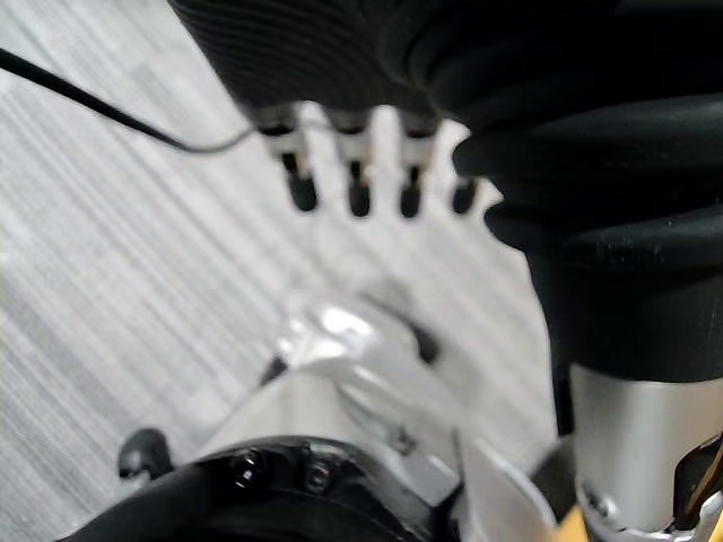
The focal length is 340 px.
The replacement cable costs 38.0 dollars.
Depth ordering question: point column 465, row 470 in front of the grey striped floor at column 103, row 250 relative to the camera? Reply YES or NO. YES
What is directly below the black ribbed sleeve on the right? A silver metal cylinder is directly below the black ribbed sleeve.
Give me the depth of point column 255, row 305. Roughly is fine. 0.55 meters
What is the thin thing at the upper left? It is a thin black cable.
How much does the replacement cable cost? 38.0 dollars
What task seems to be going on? No clear task is visible; the view just shows robot parts above a floor.
